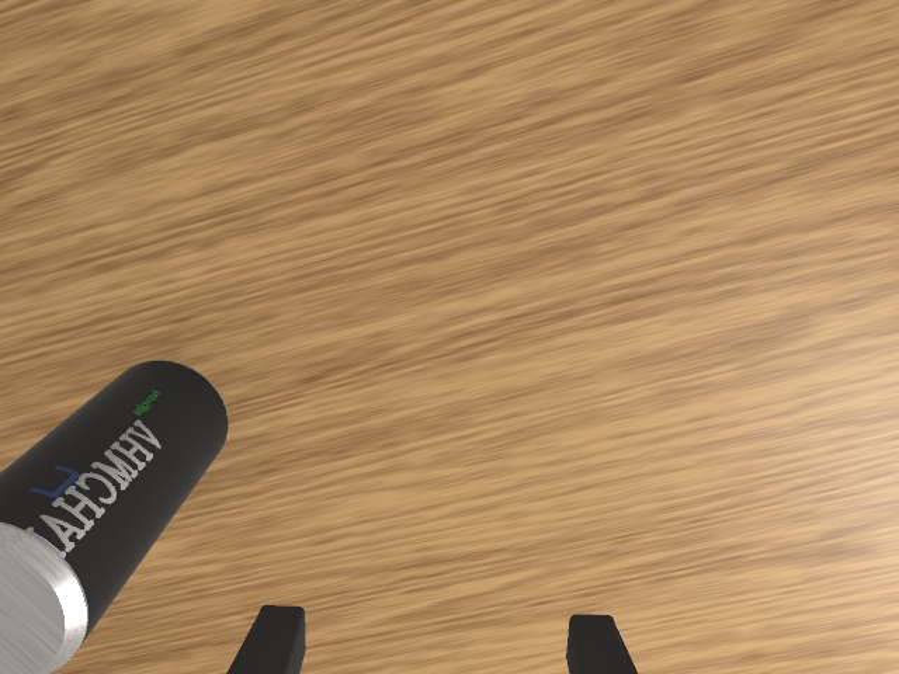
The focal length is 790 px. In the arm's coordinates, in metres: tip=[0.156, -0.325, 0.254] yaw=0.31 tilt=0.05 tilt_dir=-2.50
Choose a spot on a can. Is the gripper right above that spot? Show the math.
Can: at (97, 506)
Spot straight below the gripper: (469, 306)
Gap right in the picture ≈ -0.108 m
Gap up in the picture ≈ -0.038 m
Picture right, in the arm's axes = (cos(yaw), sin(yaw)) = (cos(0.31), sin(0.31)) = (0.952, 0.305)
Picture up, in the arm's axes = (-sin(yaw), cos(yaw)) = (-0.305, 0.952)
Move = gap right × picture right + gap up × picture up = -0.108 × (0.952, 0.305) + (-0.038) × (-0.305, 0.952) = (-0.091, -0.069) m
Goal = tip + move = (0.156, -0.325) + (-0.091, -0.069) = (0.065, -0.394) m
Length of the move = √((-0.091)² + (-0.069)²) = 0.114 m
Lined up (within 0.02 m)? 0.114 ≥ 0.02, so no
